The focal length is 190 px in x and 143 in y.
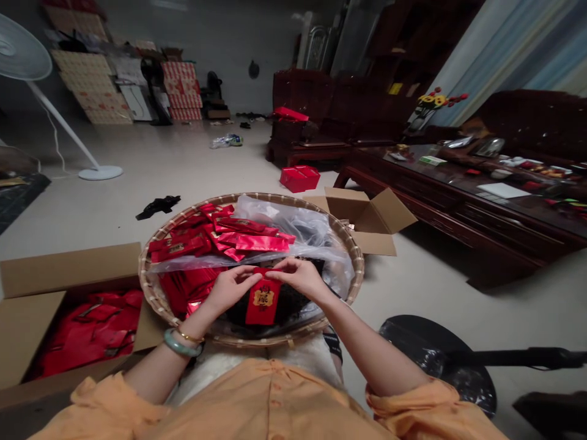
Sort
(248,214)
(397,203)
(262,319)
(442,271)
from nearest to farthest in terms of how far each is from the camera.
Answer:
(262,319) < (248,214) < (397,203) < (442,271)

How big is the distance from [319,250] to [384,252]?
52.9cm

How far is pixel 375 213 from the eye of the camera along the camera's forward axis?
121.5cm

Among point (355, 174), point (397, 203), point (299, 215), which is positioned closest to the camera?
point (299, 215)

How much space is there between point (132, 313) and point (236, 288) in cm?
61.8

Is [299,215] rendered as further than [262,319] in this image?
Yes

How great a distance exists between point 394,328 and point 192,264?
3.092 feet

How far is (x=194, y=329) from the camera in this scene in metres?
0.287

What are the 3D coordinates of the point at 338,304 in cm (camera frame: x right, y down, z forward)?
(7.3, 18.6, 33.1)

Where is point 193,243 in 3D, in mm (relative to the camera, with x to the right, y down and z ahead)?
(-294, 91, 529)

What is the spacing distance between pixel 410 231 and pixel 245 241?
1252 mm

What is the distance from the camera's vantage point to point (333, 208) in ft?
5.951

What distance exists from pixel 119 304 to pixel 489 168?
219.6 cm

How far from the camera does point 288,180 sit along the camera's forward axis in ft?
5.776

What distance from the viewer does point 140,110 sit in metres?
3.188

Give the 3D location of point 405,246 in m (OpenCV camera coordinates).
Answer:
(0.735, 0.231, 1.366)

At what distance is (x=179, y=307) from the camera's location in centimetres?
45.5

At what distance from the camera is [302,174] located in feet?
5.703

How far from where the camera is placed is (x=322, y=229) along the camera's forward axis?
2.177 feet

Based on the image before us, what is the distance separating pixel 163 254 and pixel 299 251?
0.386 metres

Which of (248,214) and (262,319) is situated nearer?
(262,319)

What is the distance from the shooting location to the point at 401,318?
3.091 ft
